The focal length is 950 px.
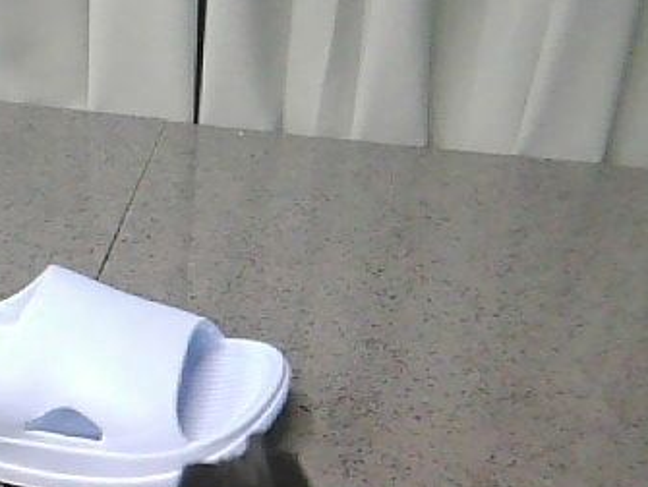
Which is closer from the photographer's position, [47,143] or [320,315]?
[320,315]

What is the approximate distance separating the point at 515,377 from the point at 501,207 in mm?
215

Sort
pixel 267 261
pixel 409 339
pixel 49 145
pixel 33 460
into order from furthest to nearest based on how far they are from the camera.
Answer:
1. pixel 49 145
2. pixel 267 261
3. pixel 409 339
4. pixel 33 460

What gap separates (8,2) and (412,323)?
430mm

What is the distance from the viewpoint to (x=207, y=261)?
0.577 metres

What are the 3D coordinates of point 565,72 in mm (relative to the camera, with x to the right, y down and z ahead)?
(182, -130, 757)

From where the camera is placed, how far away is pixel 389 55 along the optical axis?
2.458 ft

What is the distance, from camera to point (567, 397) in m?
0.500

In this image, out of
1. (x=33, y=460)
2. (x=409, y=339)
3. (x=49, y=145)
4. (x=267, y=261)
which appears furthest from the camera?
(x=49, y=145)

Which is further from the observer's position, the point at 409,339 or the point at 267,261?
the point at 267,261

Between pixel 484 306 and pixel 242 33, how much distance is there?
30.8cm

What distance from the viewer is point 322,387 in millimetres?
479

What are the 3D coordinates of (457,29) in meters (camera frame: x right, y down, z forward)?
(0.101, -0.164, 0.755)

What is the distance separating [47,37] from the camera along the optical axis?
76.1cm

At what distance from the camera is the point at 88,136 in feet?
2.391

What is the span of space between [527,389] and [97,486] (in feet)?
0.758

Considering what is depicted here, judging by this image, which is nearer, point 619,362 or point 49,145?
point 619,362

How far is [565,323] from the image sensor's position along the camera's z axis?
0.565 m

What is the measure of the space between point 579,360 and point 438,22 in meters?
0.321

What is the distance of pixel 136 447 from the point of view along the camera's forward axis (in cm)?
38.5

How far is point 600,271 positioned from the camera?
62.9 cm

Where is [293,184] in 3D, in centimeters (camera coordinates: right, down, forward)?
(-2.3, -4.3, 69.3)

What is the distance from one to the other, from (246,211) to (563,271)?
0.682ft
